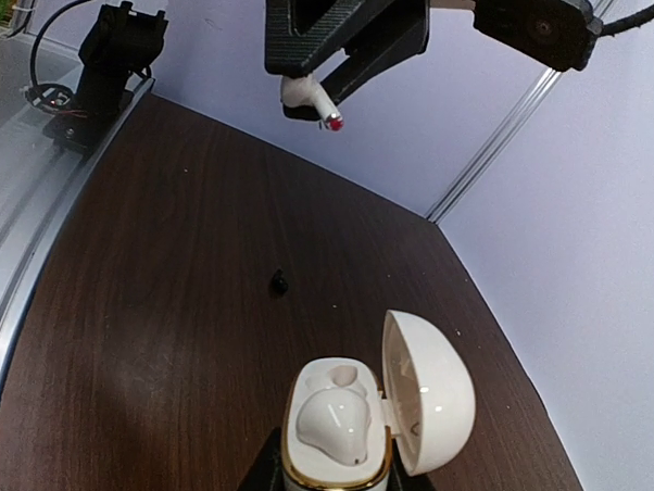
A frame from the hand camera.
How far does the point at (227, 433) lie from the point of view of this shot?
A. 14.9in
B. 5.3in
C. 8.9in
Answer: C. 8.9in
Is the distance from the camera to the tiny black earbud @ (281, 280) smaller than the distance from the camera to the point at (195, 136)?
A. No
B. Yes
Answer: B. Yes
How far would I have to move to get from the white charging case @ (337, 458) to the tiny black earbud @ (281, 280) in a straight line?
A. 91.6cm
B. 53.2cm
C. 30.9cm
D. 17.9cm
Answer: C. 30.9cm
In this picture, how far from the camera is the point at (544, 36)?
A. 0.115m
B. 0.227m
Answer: A. 0.115m
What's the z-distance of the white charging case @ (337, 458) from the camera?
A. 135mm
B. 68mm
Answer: B. 68mm
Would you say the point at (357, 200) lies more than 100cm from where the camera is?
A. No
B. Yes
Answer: A. No
